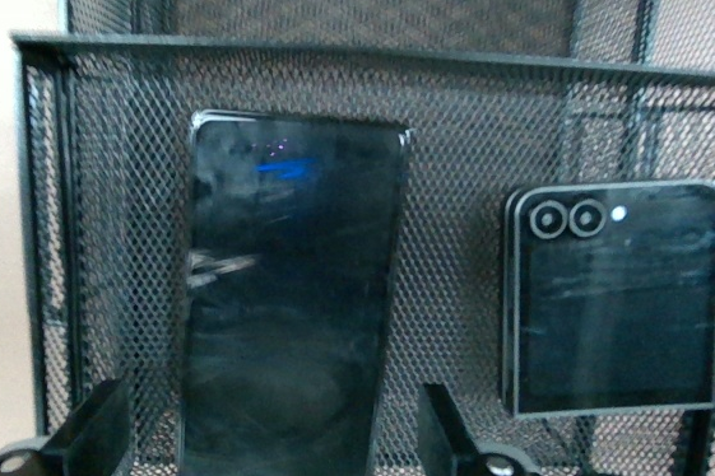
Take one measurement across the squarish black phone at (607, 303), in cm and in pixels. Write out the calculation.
True size ~ 8.2 cm
Edges: (607, 183), (607, 413)
Apparent size = 413 - 183 = 230 px
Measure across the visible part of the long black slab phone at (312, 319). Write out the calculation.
True size ~ 6.8 cm
Edges: (186, 314), (385, 323)
Apparent size = sqrt((385 - 186)**2 + (323 - 314)**2) = 199 px
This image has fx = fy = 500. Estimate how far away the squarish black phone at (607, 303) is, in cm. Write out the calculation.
Depth = focal length * true size / apparent size = 500 * 8.2 / 230 = 17.8 cm
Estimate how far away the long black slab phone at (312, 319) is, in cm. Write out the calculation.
Depth = focal length * true size / apparent size = 500 * 6.8 / 199 = 17.1 cm
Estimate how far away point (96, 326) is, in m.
0.197
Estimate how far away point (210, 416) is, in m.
0.176
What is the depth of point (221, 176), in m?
0.161
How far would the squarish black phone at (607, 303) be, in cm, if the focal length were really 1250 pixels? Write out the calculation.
Depth = focal length * true size / apparent size = 1250 * 8.2 / 230 = 44.6 cm
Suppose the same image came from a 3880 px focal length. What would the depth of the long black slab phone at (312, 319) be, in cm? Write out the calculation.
Depth = focal length * true size / apparent size = 3880 * 6.8 / 199 = 132.6 cm
